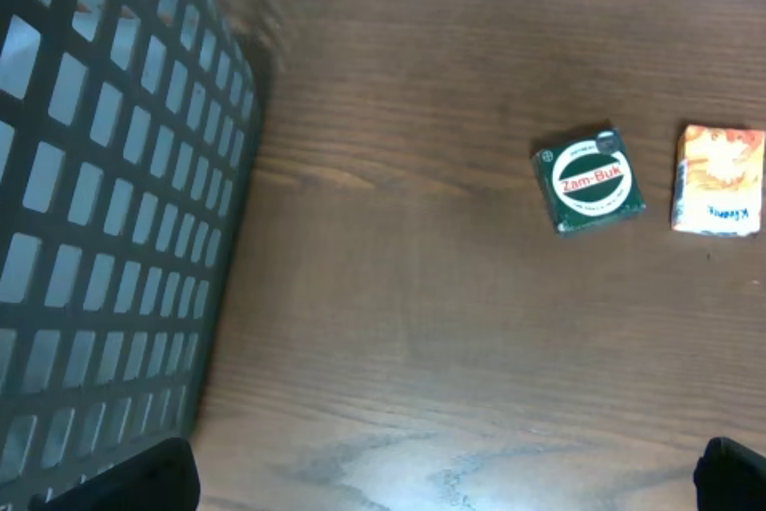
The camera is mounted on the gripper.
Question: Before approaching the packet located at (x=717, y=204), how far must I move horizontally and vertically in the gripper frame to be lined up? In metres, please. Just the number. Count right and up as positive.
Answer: (0.19, -0.04)

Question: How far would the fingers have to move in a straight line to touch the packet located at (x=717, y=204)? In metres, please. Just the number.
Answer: 0.34

